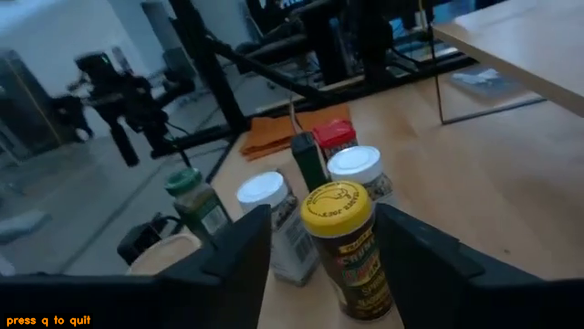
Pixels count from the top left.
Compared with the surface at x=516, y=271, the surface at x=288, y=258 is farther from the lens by 21.1 centimetres.
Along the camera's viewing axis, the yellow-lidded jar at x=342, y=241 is 19.4 centimetres out.
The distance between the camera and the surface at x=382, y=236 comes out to 9.5 centimetres.
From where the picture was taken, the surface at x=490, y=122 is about 42.0 centimetres away.
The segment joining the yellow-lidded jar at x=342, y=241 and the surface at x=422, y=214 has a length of 16.1 centimetres.
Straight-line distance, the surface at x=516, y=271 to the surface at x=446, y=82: 62.5 centimetres.
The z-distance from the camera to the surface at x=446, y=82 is 59.5 centimetres.
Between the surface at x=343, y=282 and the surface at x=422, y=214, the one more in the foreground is the surface at x=343, y=282.
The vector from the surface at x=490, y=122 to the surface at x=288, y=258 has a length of 35.3 centimetres.
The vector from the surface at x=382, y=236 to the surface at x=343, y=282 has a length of 13.6 centimetres.
